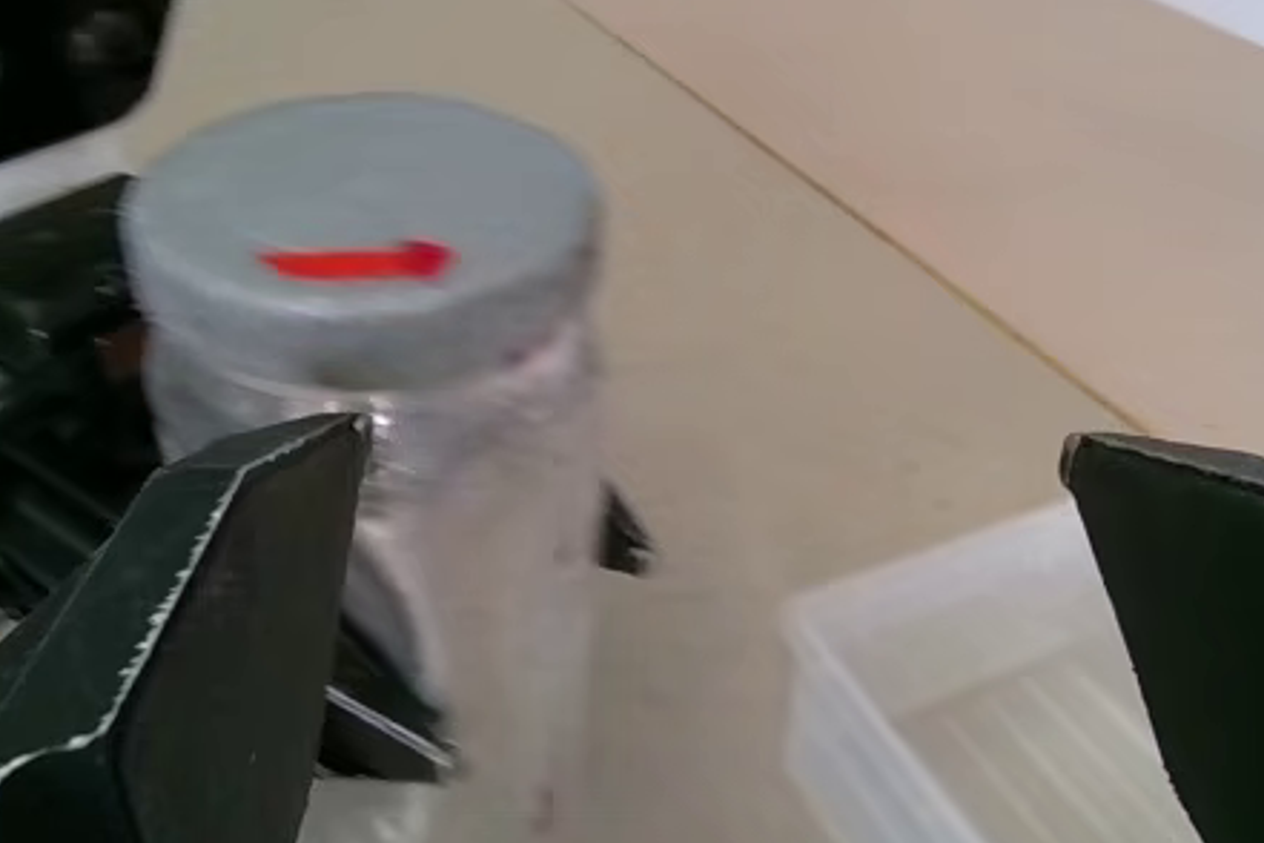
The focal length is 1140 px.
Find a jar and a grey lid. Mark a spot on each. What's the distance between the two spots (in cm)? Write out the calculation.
Jar: at (388, 253), depth ≈ 11.2 cm
Grey lid: at (374, 170), depth ≈ 12.4 cm
Offset across the image ≈ 1.1 cm
Depth offset = 12.4 - 11.2 = 1.2 cm
Distance = √(offset across the image² + depth offset²) = √(1.1² + 1.2²) = 1.6 cm
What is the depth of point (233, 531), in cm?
7.3
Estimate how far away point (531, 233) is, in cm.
11.8
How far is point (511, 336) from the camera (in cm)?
11.4
